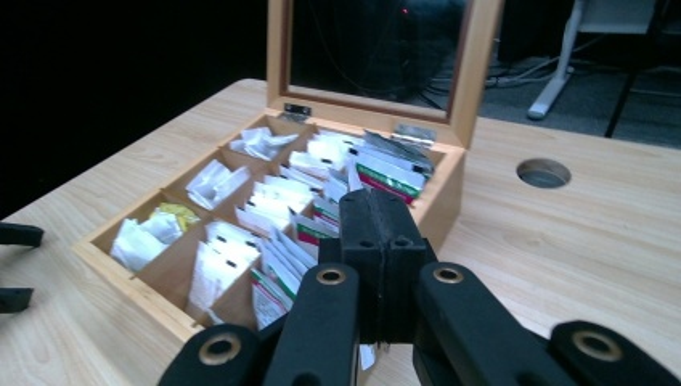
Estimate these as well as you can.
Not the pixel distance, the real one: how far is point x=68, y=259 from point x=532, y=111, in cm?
178.2 centimetres
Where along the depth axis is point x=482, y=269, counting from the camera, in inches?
11.2 inches
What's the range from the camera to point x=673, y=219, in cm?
29.0 centimetres
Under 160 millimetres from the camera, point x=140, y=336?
No
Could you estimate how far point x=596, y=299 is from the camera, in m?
0.250 metres
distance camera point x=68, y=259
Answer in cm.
36.8 centimetres
